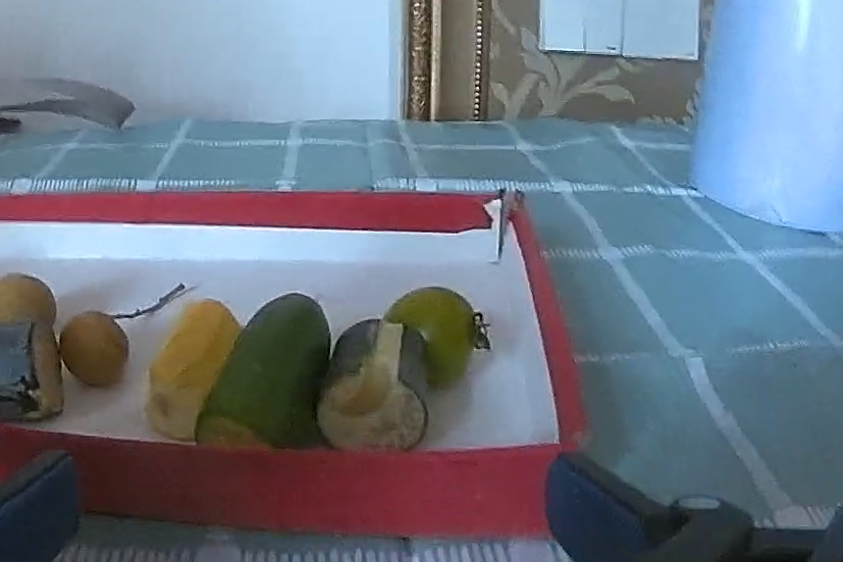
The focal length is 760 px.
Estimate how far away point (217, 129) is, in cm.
61.3
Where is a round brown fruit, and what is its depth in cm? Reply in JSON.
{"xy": [94, 348], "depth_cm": 26.6}
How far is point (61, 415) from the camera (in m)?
0.258
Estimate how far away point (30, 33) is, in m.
0.763
